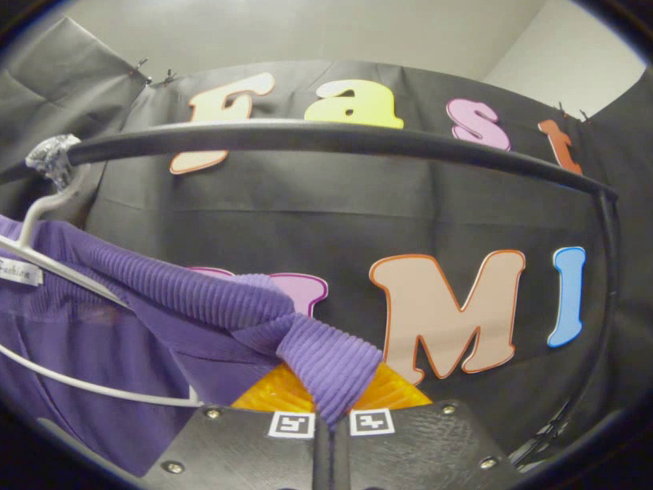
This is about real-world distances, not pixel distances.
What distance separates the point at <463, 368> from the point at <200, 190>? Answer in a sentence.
The distance of the point at <463, 368> from the point at <200, 190> is about 0.701 metres.
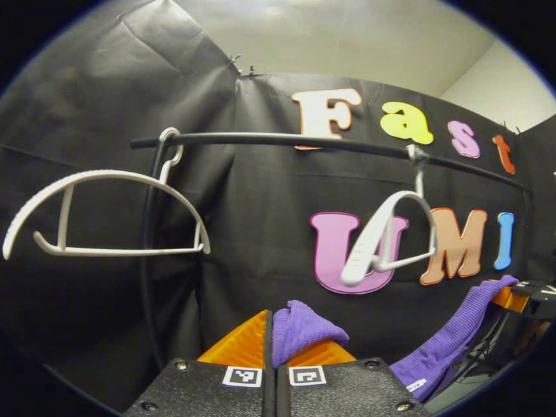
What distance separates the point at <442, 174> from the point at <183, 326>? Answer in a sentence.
The distance of the point at <442, 174> from the point at <183, 326> is about 1.027 metres.
